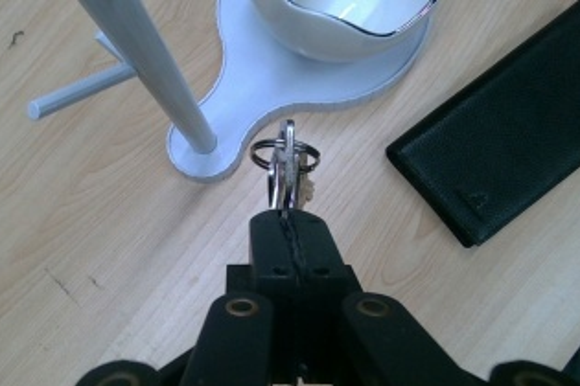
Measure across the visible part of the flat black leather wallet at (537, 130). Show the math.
Physical size ≈ 9.0 cm
Opposite edges: (490, 70), (570, 171)
Size in pixels = √((570 − 490)² + (171 − 70)²) = 129 px
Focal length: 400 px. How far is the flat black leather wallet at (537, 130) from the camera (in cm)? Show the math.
Distance from the camera = focal length × physical size ÷ size in pixels = 400 × 9.0 ÷ 129 = 27.9 cm
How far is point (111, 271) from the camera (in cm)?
31.1
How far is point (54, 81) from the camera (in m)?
0.339
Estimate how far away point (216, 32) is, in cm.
33.2
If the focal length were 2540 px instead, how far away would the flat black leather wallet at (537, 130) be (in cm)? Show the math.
Distance from the camera = focal length × physical size ÷ size in pixels = 2540 × 9.0 ÷ 129 = 177.2 cm
